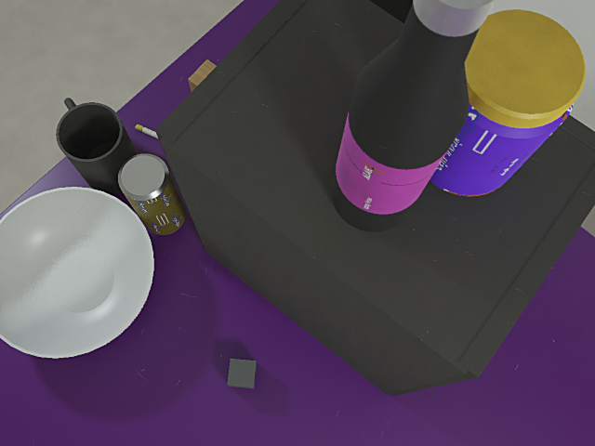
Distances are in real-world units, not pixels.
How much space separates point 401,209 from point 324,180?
7.3cm

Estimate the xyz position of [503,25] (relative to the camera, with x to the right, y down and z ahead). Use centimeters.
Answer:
(11.8, -11.3, 35.5)

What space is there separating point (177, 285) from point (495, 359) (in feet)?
1.276

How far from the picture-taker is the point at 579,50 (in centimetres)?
35.1

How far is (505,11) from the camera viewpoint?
358 mm

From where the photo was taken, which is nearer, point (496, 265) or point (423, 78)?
point (423, 78)

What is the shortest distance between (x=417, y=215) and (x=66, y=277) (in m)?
0.473

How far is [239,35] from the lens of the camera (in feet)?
2.810

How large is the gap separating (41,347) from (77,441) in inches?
4.44

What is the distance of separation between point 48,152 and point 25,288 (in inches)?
36.07

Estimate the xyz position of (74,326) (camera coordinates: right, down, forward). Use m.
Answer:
(-0.259, 0.120, 0.721)

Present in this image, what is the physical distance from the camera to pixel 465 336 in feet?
1.383

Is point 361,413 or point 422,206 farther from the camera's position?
point 361,413

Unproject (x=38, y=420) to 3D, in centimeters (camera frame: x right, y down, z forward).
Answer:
(-29.0, 22.1, 69.6)

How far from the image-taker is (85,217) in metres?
0.748

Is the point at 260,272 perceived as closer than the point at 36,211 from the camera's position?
Yes

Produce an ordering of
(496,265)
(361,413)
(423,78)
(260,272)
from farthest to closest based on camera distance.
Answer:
(361,413) > (260,272) > (496,265) > (423,78)

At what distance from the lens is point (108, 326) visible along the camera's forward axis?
0.711 meters

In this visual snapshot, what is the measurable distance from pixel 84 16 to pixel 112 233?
114.8cm

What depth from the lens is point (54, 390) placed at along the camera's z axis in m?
0.706

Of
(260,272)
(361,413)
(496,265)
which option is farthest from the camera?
(361,413)

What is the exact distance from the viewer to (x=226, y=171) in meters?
0.453

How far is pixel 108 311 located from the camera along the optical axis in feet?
2.390
